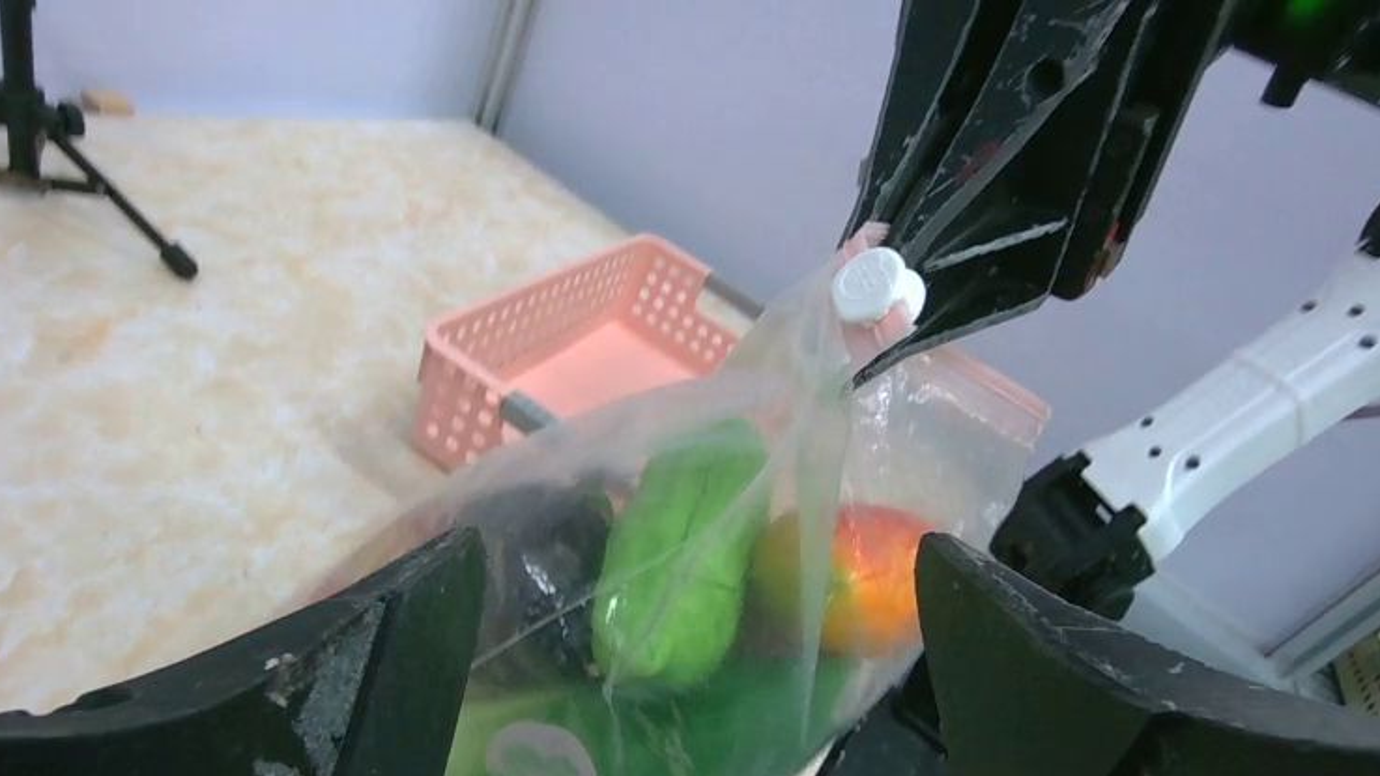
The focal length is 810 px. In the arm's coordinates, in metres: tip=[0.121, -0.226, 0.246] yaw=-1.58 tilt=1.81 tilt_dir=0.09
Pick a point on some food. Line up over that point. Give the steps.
Food: at (689, 524)
Going straight down, the gripper lands: below the picture
Error right in the picture ≈ 0.005 m
Error up in the picture ≈ 0.025 m
Picture right, in the arm's axes = (cos(yaw), sin(yaw)) = (cos(-1.58), sin(-1.58)) = (-0.009, -1.000)
Picture up, in the arm's axes = (-sin(yaw), cos(yaw)) = (1.000, -0.009)
Move = error right × picture right + error up × picture up = 0.005 × (-0.009, -1.000) + 0.025 × (1.000, -0.009) = (0.025, -0.005) m
New position = tip + move = (0.121, -0.226) + (0.025, -0.005) = (0.146, -0.231) m
Length of the move = √(0.025² + (-0.005)²) = 0.025 m
Lined up to begin with (within 0.02 m)? 0.025 ≥ 0.02, so no
